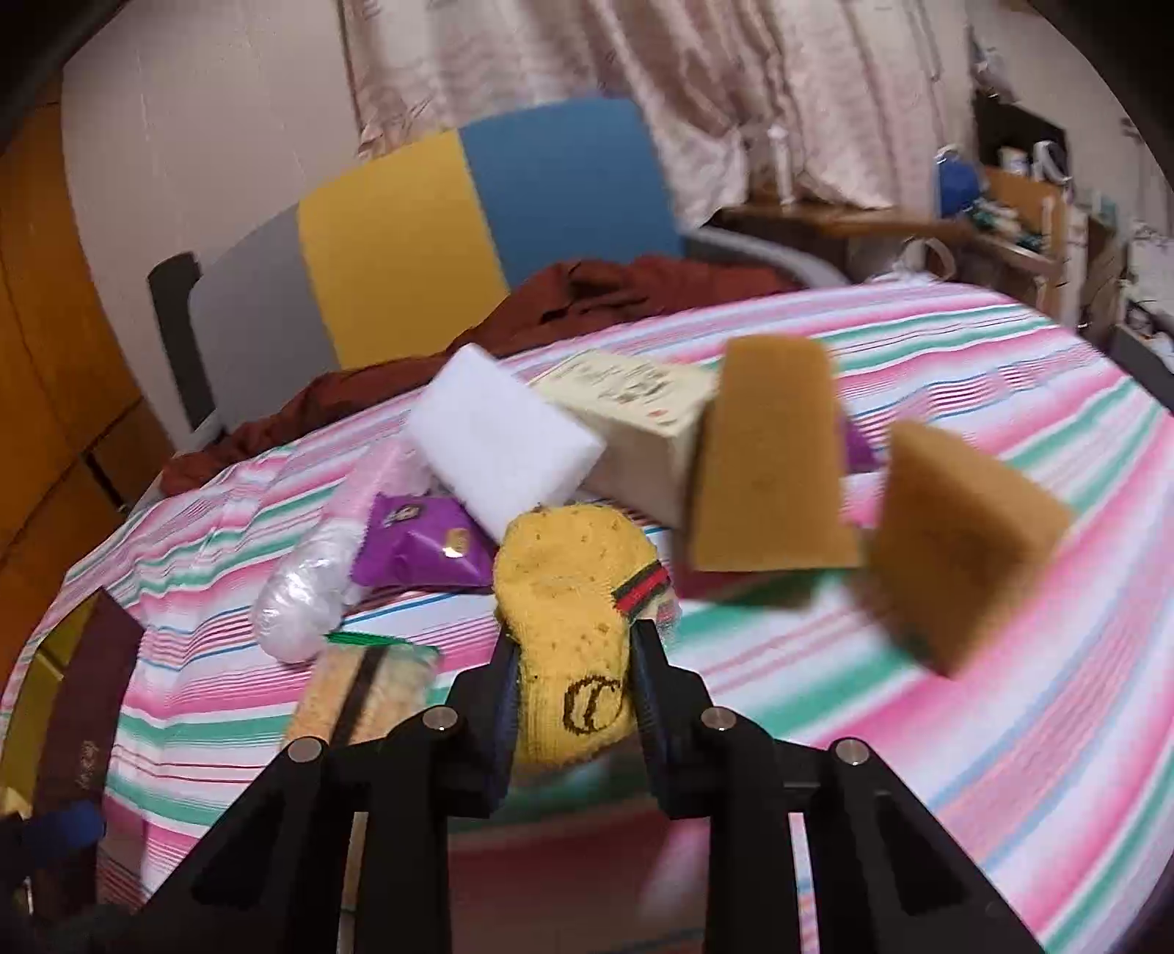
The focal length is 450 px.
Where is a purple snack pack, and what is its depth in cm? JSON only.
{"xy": [419, 547], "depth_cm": 18.2}
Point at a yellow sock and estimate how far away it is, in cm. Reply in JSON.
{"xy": [569, 624], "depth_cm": 10.4}
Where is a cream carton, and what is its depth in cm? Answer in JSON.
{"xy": [639, 419], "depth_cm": 17.5}
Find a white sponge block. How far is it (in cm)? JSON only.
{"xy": [507, 441], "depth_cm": 19.0}
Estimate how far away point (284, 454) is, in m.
0.387
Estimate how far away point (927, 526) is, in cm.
11.2
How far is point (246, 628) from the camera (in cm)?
20.3
